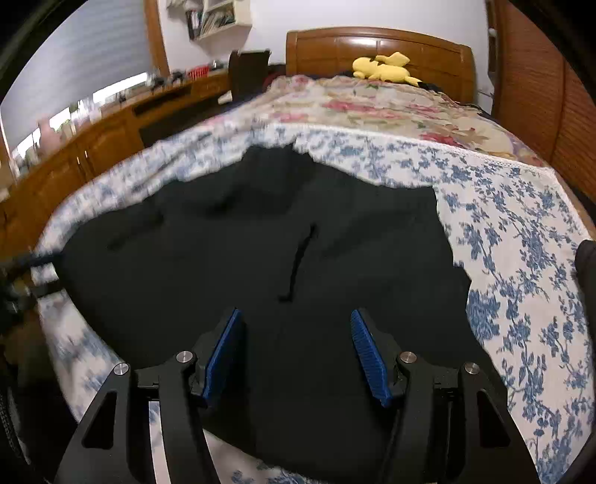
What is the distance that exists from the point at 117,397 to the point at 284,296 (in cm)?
12.8

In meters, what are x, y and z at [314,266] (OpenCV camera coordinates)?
(0.016, 0.010, 0.182)

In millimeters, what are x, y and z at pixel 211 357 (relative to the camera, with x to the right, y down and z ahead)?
(-31, 39, 79)

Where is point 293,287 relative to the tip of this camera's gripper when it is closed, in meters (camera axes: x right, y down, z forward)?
(-0.001, -0.012, 0.042)

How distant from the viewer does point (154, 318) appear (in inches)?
6.10

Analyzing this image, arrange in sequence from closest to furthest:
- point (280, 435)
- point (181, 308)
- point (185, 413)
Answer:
point (185, 413)
point (280, 435)
point (181, 308)

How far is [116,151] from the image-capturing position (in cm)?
87.4

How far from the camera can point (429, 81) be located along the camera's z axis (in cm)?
101.6

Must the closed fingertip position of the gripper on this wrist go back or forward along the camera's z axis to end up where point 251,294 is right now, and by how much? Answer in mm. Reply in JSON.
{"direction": "forward", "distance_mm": 39}

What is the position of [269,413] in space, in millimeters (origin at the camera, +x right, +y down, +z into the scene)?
(-14, 90, 110)

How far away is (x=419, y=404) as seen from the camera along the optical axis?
0.173 feet

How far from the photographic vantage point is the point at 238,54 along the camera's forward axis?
93.2cm

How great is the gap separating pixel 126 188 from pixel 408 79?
1542 millimetres

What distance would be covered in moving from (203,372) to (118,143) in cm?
133.8

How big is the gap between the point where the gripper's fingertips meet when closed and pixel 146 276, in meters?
0.143

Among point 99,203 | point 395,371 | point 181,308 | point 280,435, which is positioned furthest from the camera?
point 99,203

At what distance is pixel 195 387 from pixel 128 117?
4.606 feet

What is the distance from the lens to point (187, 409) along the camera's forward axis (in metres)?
0.052

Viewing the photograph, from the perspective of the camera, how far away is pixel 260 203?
0.233 meters

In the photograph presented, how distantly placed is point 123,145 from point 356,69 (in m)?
1.452

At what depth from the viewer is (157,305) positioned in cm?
16.2

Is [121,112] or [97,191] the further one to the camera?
[121,112]

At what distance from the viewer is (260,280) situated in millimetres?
176

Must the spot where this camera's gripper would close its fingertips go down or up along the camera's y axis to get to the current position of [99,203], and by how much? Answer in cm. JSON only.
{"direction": "up", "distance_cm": 15.2}

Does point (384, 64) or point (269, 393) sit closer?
point (269, 393)

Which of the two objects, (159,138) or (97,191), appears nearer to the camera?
(97,191)

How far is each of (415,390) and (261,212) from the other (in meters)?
0.201
